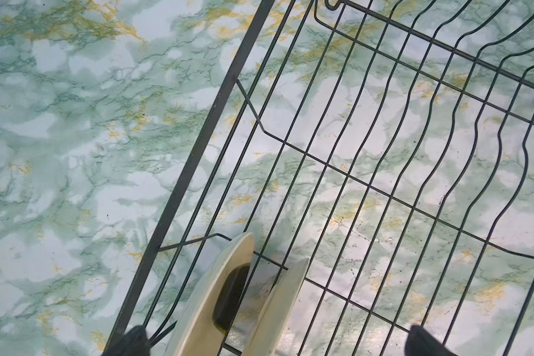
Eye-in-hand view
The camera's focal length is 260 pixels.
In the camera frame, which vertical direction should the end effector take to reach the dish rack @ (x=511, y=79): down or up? Up.
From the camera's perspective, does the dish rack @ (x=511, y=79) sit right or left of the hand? Right.
